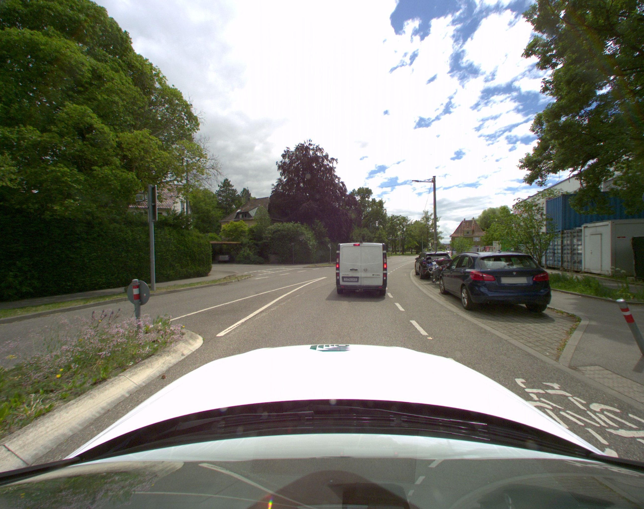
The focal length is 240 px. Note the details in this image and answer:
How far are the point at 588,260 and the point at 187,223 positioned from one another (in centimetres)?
2550

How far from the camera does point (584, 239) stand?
1450 cm

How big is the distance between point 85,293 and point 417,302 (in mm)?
13697

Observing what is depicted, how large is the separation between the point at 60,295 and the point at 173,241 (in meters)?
5.58

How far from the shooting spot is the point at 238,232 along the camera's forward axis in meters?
34.0

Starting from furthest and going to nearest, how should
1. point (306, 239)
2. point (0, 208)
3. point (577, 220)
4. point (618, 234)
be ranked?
point (306, 239)
point (577, 220)
point (618, 234)
point (0, 208)

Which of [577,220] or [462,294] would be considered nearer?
[462,294]

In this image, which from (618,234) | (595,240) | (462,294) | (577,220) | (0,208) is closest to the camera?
(462,294)

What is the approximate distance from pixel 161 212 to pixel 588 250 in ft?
137

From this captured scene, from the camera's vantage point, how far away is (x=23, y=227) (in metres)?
9.18

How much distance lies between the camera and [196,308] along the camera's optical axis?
22.6ft

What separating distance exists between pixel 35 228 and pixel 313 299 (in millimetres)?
11352

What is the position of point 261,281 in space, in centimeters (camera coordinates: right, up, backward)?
(-373, -163, -1390)

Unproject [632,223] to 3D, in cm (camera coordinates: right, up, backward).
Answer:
(1546, 149, -1216)

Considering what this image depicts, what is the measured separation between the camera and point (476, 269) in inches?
242

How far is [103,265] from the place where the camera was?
38.0ft

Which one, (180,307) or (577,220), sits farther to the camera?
(577,220)

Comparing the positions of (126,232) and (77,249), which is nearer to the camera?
(77,249)

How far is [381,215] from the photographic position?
65.4m

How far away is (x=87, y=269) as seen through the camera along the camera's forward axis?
11.0 m

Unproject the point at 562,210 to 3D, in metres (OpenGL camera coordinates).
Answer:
(16.59, 2.97, -16.96)

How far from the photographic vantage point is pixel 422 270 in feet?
45.6

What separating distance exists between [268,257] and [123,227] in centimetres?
1992
